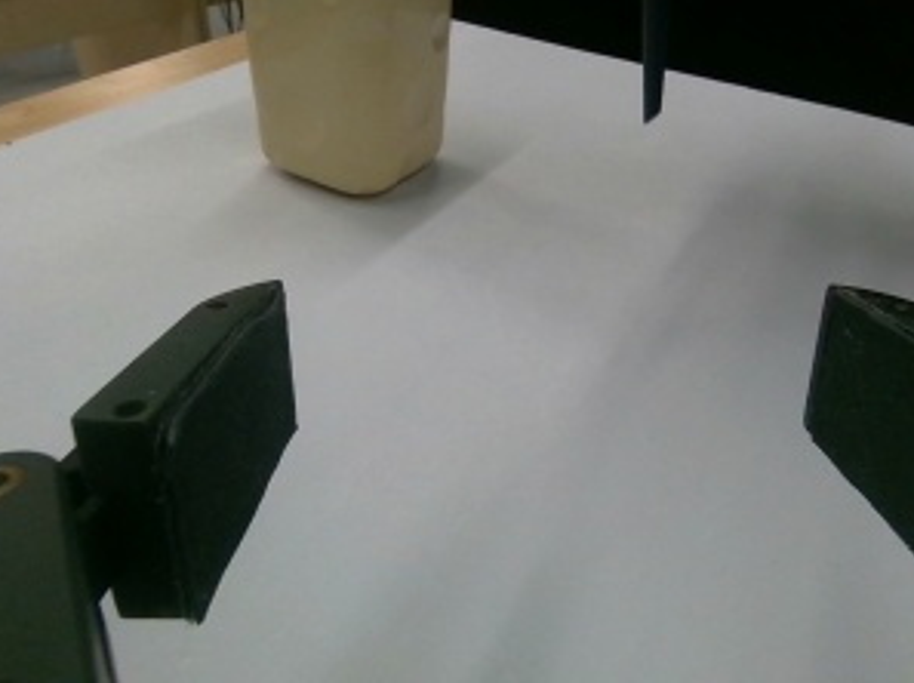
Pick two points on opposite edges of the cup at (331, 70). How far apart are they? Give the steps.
Physical span ~ 9.8 cm
Opposite edges: (250, 70), (447, 70)
Span in pixels = 447 - 250 = 197 px
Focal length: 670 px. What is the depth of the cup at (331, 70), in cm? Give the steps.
Distance = focal length * physical span / span in pixels = 670 * 9.8 / 197 = 33.3 cm
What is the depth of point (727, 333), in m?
0.291
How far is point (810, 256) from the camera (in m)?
0.346
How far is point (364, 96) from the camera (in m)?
0.317
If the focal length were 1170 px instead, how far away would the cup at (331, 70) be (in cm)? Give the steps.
Distance = focal length * physical span / span in pixels = 1170 * 9.8 / 197 = 58.2 cm
